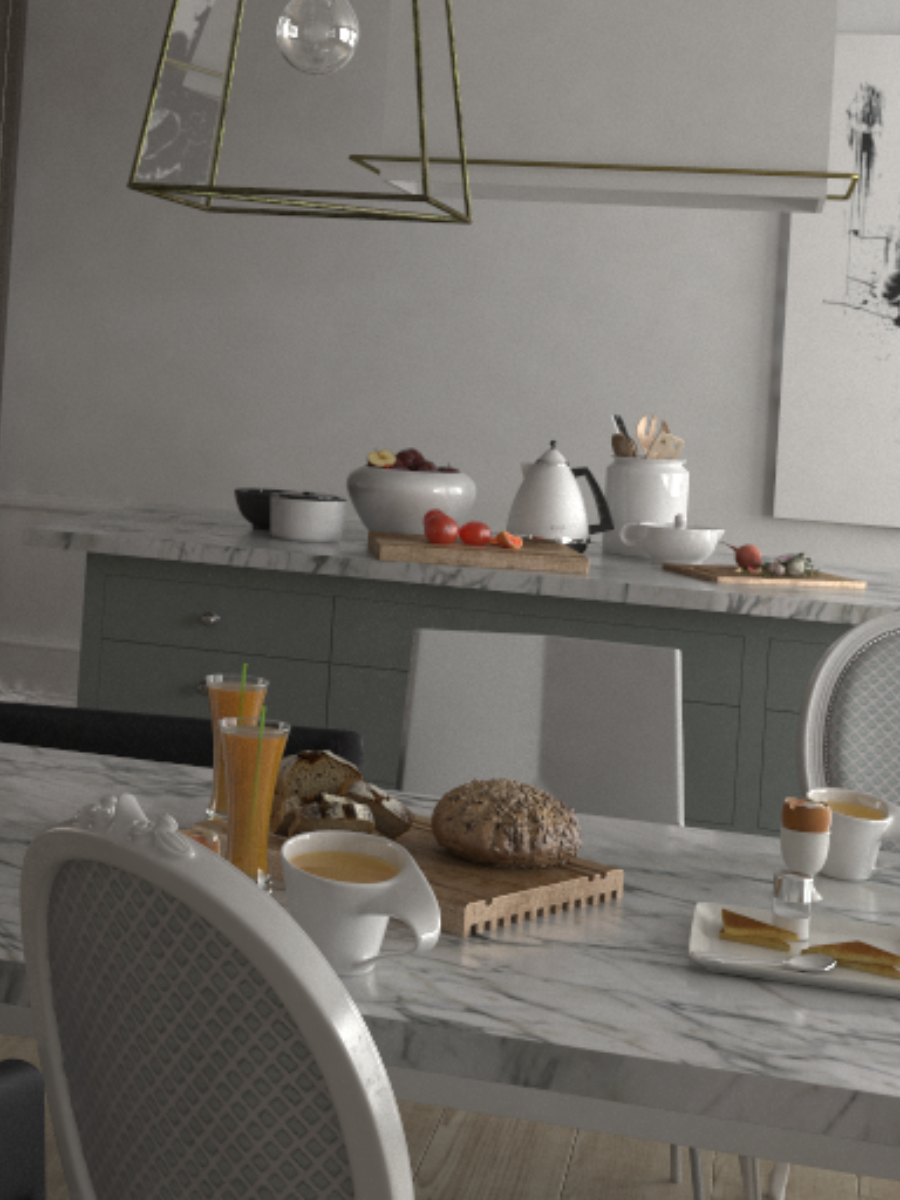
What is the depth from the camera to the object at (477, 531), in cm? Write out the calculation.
Opposite edges: (423, 532), (521, 538)
Actual size parallel to the image plane ≈ 19.5 cm
Apparent size = √((521 − 423)² + (538 − 532)²) = 98 px
Focal length ≈ 2080 px
Depth = focal length × actual size ÷ apparent size = 2080 × 19.5 ÷ 98 = 413.9 cm
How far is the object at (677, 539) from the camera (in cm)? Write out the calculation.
Opposite edges: (618, 532), (722, 537)
Actual size parallel to the image plane ≈ 21.5 cm
Apparent size = √((722 − 618)² + (537 − 532)²) = 104 px
Depth = focal length × actual size ÷ apparent size = 2080 × 21.5 ÷ 104 = 430.0 cm
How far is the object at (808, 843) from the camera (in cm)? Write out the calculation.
Opposite edges: (806, 798), (802, 902)
Actual size parallel to the image plane ≈ 10.8 cm
Apparent size = √((806 − 802)² + (902 − 798)²) = 104 px
Depth = focal length × actual size ÷ apparent size = 2080 × 10.8 ÷ 104 = 216.0 cm
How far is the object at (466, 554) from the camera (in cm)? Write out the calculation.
Opposite edges: (367, 547), (589, 559)
Actual size parallel to the image plane ≈ 44.0 cm
Apparent size = √((589 − 367)² + (559 − 547)²) = 222 px
Depth = focal length × actual size ÷ apparent size = 2080 × 44.0 ÷ 222 = 412.3 cm
